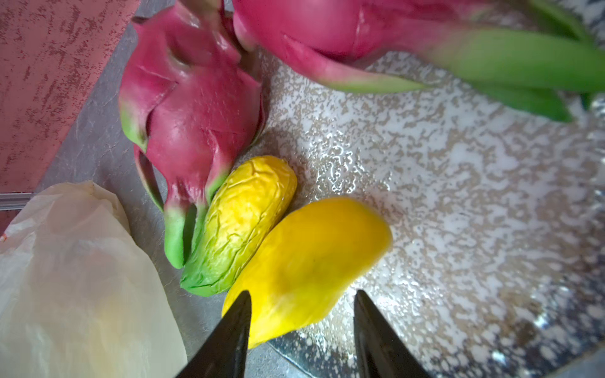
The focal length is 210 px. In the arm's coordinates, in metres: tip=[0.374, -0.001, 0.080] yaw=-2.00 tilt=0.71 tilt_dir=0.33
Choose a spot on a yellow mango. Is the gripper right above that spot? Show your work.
Yellow mango: pixel (310, 261)
Where the gripper would land: (312, 294)
Error right in the picture ≈ -0.001 m
Error up in the picture ≈ 0.015 m
Picture right, in the arm's axes = (cos(yaw), sin(yaw)) = (cos(-2.00), sin(-2.00)) = (-0.416, -0.909)
Picture up, in the arm's axes = (-sin(yaw), cos(yaw)) = (0.909, -0.416)
Move = error right · picture right + error up · picture up = -0.001 · (-0.416, -0.909) + 0.015 · (0.909, -0.416) = (0.014, -0.005) m
New position = tip + move = (0.374, -0.001) + (0.014, -0.005) = (0.388, -0.006) m
Distance to move = √(0.014² + (-0.005)²) = 0.015 m
Lined up (within 0.02 m)? 0.015 < 0.02, so yes
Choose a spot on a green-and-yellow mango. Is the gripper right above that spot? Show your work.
Green-and-yellow mango: pixel (239, 226)
Where the gripper would land: (312, 294)
Error right in the picture ≈ -0.055 m
Error up in the picture ≈ 0.027 m
Picture right, in the arm's axes = (cos(yaw), sin(yaw)) = (cos(-2.00), sin(-2.00)) = (-0.416, -0.909)
Picture up, in the arm's axes = (-sin(yaw), cos(yaw)) = (0.909, -0.416)
Move = error right · picture right + error up · picture up = -0.055 · (-0.416, -0.909) + 0.027 · (0.909, -0.416) = (0.047, 0.039) m
New position = tip + move = (0.374, -0.001) + (0.047, 0.039) = (0.421, 0.038) m
Distance to move = √(0.047² + 0.039²) = 0.061 m
Lined up (within 0.02 m)? 0.061 ≥ 0.02, so no
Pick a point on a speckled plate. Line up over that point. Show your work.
Speckled plate: pixel (458, 196)
Where the gripper would land: (312, 294)
Error right in the picture ≈ 0.064 m
Error up in the picture ≈ 0.046 m
Picture right, in the arm's axes = (cos(yaw), sin(yaw)) = (cos(-2.00), sin(-2.00)) = (-0.416, -0.909)
Picture up, in the arm's axes = (-sin(yaw), cos(yaw)) = (0.909, -0.416)
Move = error right · picture right + error up · picture up = 0.064 · (-0.416, -0.909) + 0.046 · (0.909, -0.416) = (0.015, -0.077) m
New position = tip + move = (0.374, -0.001) + (0.015, -0.077) = (0.389, -0.078) m
Distance to move = √(0.015² + (-0.077)²) = 0.078 m
Lined up already (within 0.02 m)? 0.078 ≥ 0.02, so no
